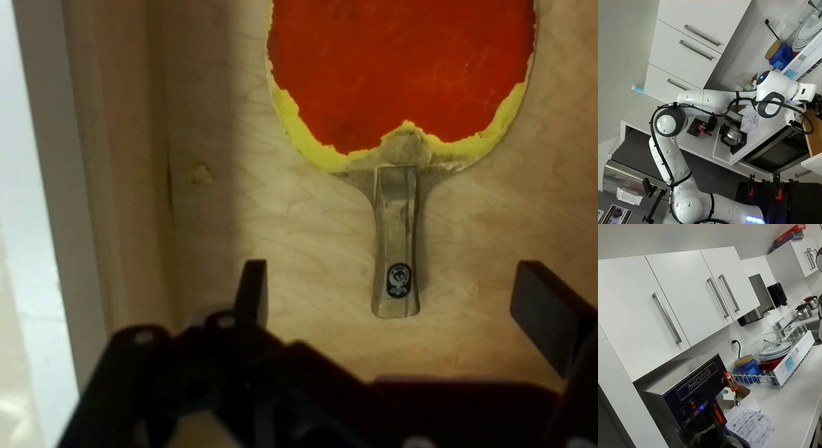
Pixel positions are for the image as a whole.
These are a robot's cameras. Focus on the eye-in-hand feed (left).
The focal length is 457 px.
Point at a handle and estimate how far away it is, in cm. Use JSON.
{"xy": [396, 243], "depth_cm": 28.7}
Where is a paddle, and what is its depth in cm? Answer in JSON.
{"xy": [398, 149], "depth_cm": 26.8}
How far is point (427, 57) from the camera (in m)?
0.249
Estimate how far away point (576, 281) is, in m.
0.320
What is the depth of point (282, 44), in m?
0.243
